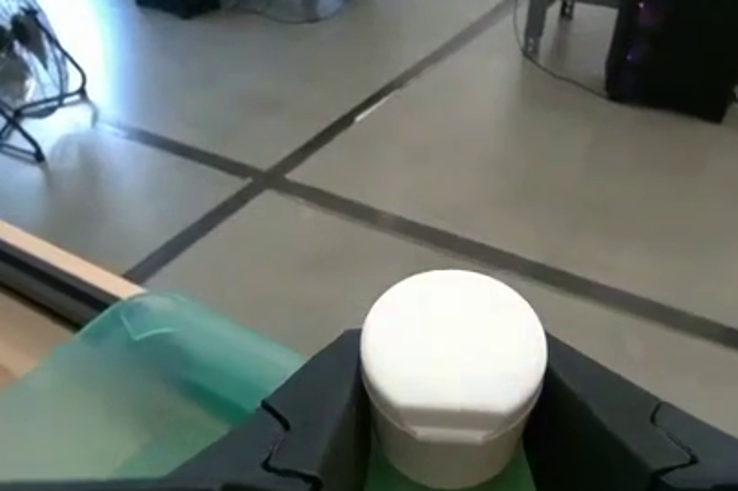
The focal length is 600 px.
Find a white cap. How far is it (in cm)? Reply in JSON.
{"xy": [452, 329], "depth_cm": 8.9}
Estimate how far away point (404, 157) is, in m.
2.07
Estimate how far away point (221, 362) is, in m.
0.24
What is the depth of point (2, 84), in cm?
195.0
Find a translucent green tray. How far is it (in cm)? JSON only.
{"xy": [165, 371], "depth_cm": 25.2}
